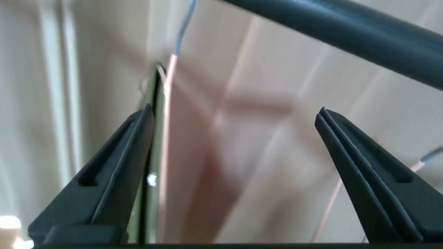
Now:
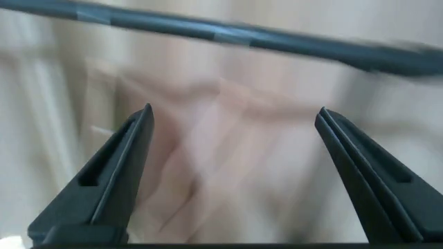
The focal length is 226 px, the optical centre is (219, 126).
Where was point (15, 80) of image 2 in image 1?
[17, 34]
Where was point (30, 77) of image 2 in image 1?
[39, 34]
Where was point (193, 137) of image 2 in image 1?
[231, 154]
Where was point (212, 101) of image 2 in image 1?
[272, 120]
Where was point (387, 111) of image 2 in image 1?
out of view
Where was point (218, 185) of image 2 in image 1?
[241, 210]
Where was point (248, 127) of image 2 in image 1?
[304, 160]
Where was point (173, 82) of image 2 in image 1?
[230, 85]
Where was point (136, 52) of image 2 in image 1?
[191, 34]
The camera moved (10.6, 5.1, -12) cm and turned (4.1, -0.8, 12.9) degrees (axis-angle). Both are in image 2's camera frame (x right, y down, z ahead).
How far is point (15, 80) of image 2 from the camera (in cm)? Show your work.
Same point in image 1: (17, 34)
Lens distortion: small
With the camera's turn undone = (17, 34) rotated by (-4.1, 0.8, -12.9) degrees = (13, 98)
Parallax in y = 98 - 80 = 18 px
Pixels from centre = 98 - 126 = -28 px
Depth = (focal length · move down - pixels from centre · move ahead) / parallax = (226 · 5.1 - (-28) · (-12)) / 18 = (1152.6 - 336) / 18 = 816.6 / 18 = 45.4 cm
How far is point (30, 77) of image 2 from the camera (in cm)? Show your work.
Same point in image 1: (39, 34)
Lens distortion: small
With the camera's turn undone = (39, 34) rotated by (-4.1, 0.8, -12.9) degrees = (34, 93)
Parallax in y = 93 - 77 = 16 px
Pixels from centre = 93 - 126 = -33 px
Depth = (focal length · move down - pixels from centre · move ahead) / parallax = (226 · 5.1 - (-33) · (-12)) / 16 = (1152.6 - 396) / 16 = 756.6 / 16 = 47.3 cm
